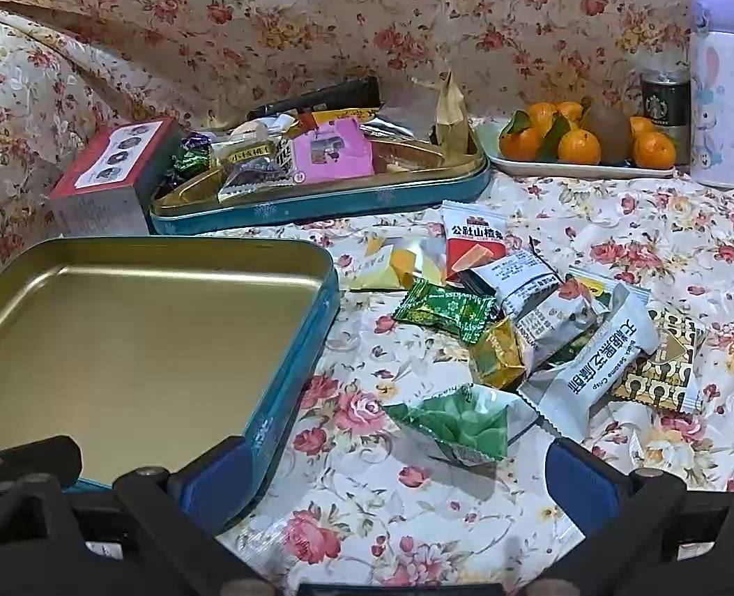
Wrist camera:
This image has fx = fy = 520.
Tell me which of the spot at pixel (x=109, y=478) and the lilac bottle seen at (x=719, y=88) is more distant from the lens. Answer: lilac bottle seen at (x=719, y=88)
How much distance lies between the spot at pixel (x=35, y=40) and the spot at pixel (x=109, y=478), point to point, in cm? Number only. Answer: 49.4
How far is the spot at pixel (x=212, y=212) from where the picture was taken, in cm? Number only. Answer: 42.2
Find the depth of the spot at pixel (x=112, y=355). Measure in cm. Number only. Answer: 33.0
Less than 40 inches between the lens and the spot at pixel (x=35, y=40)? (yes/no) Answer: Yes
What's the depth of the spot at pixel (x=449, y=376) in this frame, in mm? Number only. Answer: 281
